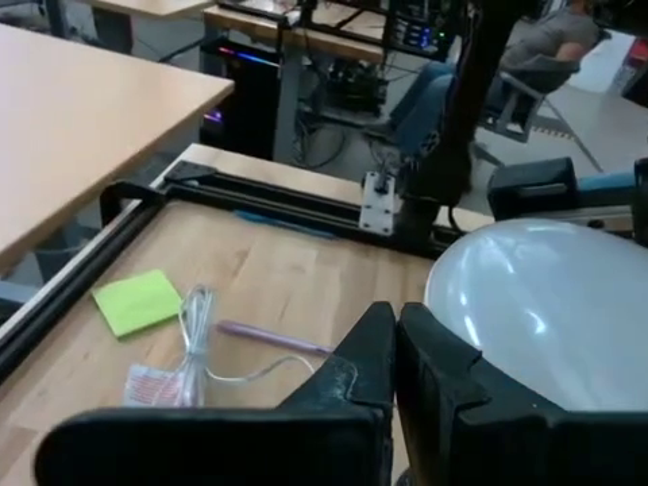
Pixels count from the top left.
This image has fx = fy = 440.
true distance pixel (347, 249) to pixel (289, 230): 8.9 cm
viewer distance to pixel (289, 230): 64.5 cm
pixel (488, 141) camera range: 316.4 cm
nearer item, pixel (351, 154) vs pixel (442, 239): pixel (442, 239)
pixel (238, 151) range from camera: 234.8 cm
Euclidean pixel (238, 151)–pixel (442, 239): 186.9 cm
